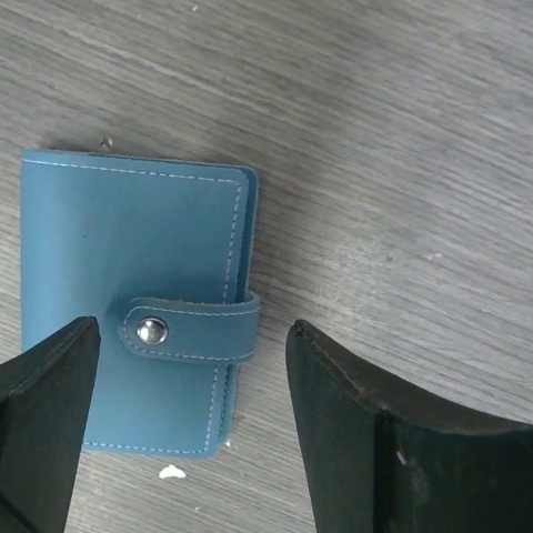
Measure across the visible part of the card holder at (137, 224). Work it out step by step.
Physical size ≈ 10.3 cm
Edge pixels: (140, 159), (140, 452)
Size in the image = 452 − 159 = 293 px
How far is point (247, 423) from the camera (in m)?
0.186
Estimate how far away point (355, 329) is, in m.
0.173
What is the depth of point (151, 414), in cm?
17.0
